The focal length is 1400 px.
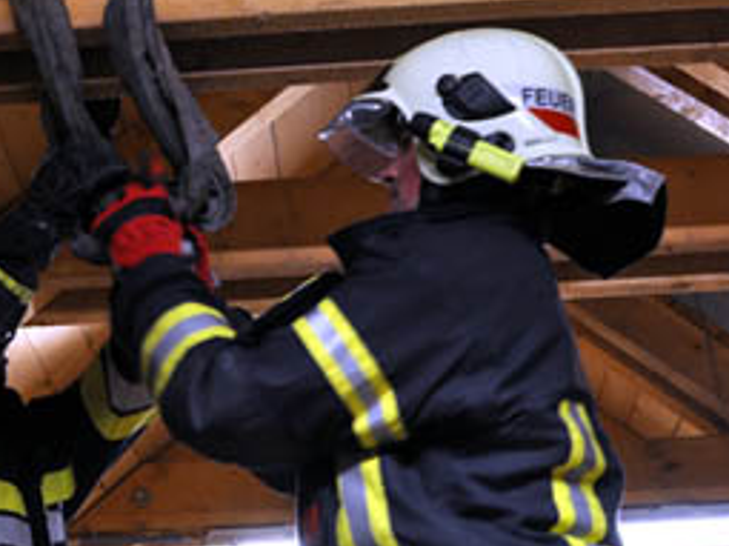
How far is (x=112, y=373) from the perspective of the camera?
2.38 m

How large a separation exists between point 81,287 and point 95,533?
1580 millimetres

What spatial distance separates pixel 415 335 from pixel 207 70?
36.6 inches

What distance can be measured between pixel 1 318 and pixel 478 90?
81 cm

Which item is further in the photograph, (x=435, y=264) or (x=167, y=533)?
(x=167, y=533)

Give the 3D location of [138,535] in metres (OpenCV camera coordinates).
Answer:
(-0.80, 0.93, 4.95)

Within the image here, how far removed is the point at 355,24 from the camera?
2.38 m

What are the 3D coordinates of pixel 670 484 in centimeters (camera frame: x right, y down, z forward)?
(110, 76, 515)

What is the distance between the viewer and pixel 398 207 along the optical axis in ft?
7.26

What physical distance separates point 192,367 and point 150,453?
3513 mm

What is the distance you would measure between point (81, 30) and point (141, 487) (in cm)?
305

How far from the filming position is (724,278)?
368cm

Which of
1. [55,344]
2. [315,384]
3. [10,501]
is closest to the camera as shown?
[315,384]

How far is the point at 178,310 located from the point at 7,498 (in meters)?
0.64

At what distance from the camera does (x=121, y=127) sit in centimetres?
336

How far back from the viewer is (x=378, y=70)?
2601 millimetres

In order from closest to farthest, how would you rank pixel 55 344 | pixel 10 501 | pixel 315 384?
pixel 315 384, pixel 10 501, pixel 55 344

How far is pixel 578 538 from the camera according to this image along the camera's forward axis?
182 cm

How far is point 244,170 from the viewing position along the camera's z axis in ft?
14.1

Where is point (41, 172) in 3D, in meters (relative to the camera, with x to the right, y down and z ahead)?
(-0.52, -0.16, 2.24)

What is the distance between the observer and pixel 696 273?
3.68 m

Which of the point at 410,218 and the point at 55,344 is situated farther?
the point at 55,344

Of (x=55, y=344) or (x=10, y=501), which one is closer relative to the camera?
(x=10, y=501)
